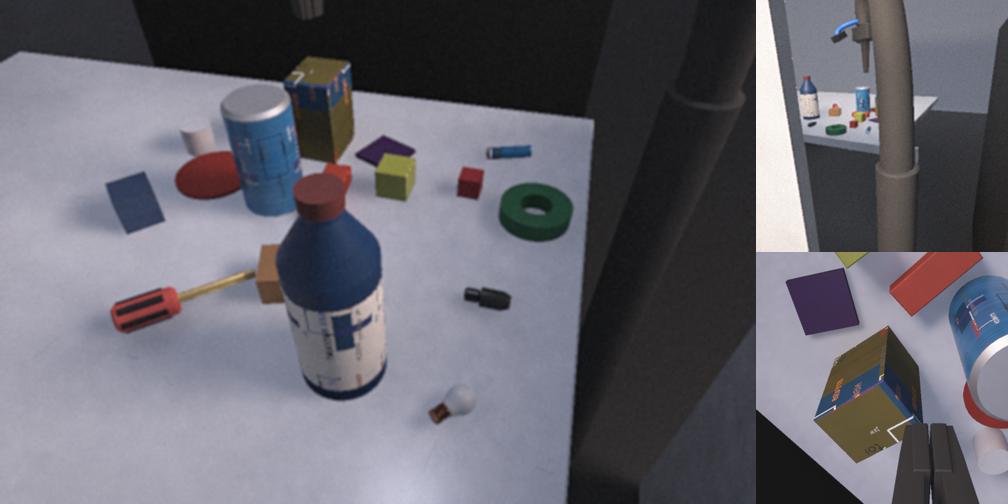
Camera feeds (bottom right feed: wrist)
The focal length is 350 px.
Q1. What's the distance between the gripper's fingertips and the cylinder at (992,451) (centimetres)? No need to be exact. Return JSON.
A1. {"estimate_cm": 23}

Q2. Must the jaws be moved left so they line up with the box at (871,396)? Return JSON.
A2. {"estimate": true}

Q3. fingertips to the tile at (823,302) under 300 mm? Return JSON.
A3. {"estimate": true}

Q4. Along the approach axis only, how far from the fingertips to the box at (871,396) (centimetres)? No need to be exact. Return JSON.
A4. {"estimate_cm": 9}

